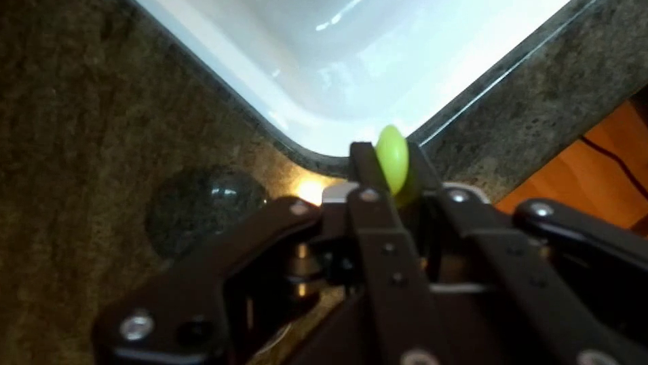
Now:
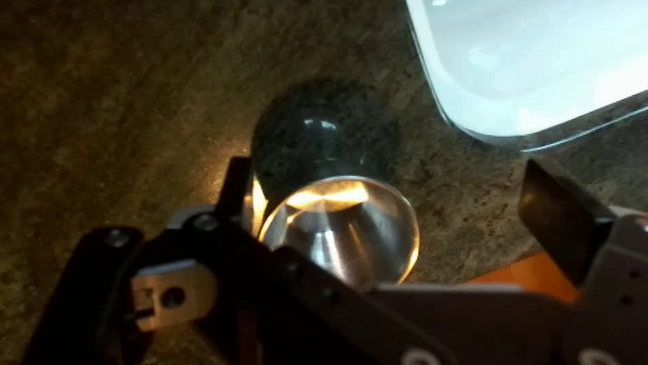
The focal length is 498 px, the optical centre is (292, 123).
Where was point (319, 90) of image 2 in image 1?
[191, 181]
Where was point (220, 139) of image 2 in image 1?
[135, 242]
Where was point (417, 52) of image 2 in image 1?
[258, 122]
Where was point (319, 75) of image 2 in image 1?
[185, 170]
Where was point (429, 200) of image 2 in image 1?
hidden
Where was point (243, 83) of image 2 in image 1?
[129, 198]
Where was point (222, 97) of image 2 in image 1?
[118, 213]
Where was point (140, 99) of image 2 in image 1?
[59, 236]
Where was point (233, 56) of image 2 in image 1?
[111, 181]
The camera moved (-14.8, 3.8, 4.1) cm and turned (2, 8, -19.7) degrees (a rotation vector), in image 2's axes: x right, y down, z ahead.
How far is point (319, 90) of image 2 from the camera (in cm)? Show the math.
In image 1: (191, 181)
Lens distortion: small
Corrected for the turn = (191, 181) rotated by (-2, -8, 19.7) degrees = (99, 150)
Shift in x = 99 − 319 = -220 px
Pixels from centre = 99 − 292 = -193 px
Depth = (focal length × move right − pixels from centre × move ahead) ÷ shift = (498 × (-14.8) − (-193) × 4.1) ÷ (-220) = (-7370.4 − (-791.3)) ÷ (-220) = -6579.1 ÷ (-220) = 29.9 cm
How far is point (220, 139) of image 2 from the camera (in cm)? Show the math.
In image 1: (135, 242)
Lens distortion: small
Corrected for the turn = (135, 242) rotated by (-2, -8, 19.7) degrees = (17, 191)
Shift in x = 17 − 220 = -203 px
Pixels from centre = 17 − 292 = -275 px
Depth = (focal length × move right − pixels from centre × move ahead) ÷ shift = (498 × (-14.8) − (-275) × 4.1) ÷ (-203) = (-7370.4 − (-1127.5)) ÷ (-203) = -6242.9 ÷ (-203) = 30.8 cm
